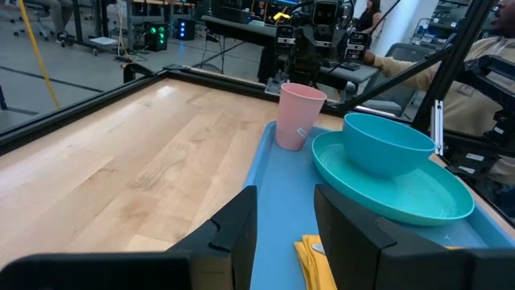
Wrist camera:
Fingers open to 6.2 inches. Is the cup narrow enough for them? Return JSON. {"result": true}
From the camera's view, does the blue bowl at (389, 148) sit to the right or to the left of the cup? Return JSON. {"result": "right"}
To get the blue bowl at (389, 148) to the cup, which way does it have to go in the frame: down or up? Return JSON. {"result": "up"}
